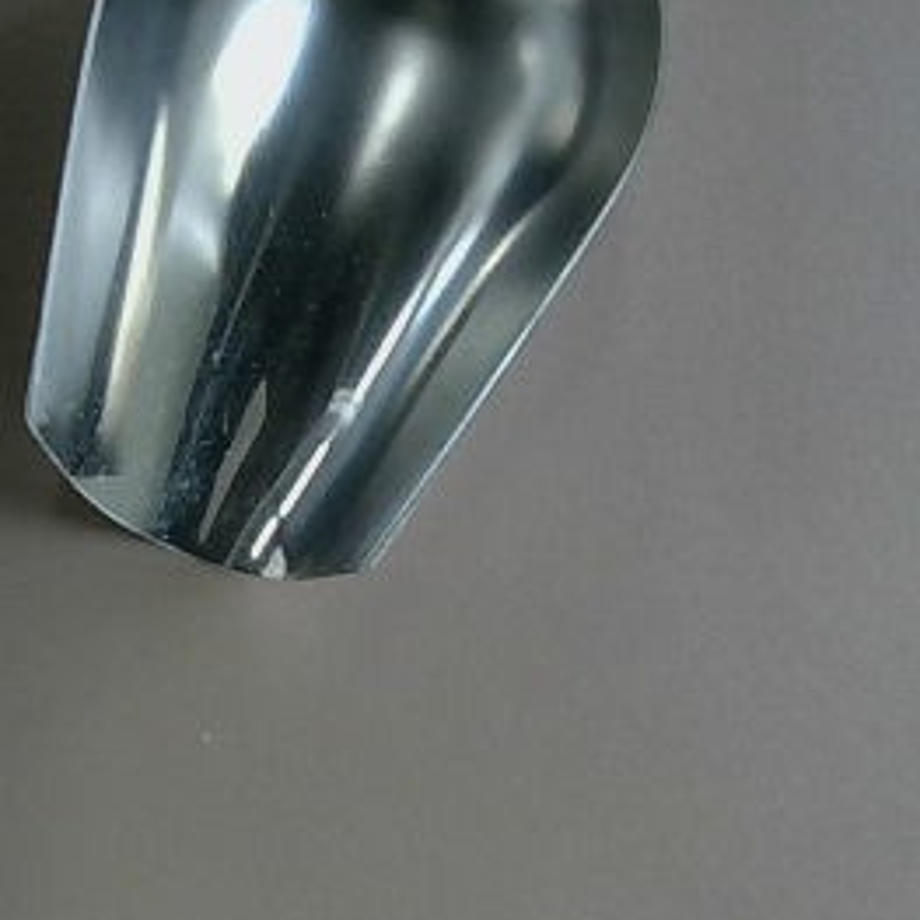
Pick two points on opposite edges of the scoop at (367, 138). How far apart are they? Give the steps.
True span: about 9.7 cm
Edges: (74, 90), (620, 180)
Apparent span = sqrt((620 - 74)^2 + (180 - 90)^2) = 553 px
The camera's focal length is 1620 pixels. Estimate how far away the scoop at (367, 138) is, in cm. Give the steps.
Depth = focal length * true span / apparent span = 1620 * 9.7 / 553 = 28.4 cm
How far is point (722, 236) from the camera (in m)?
0.323
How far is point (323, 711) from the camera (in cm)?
32.2
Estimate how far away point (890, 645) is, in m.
0.325
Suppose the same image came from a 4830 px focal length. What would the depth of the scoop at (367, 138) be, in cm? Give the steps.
Depth = focal length * true span / apparent span = 4830 * 9.7 / 553 = 84.7 cm
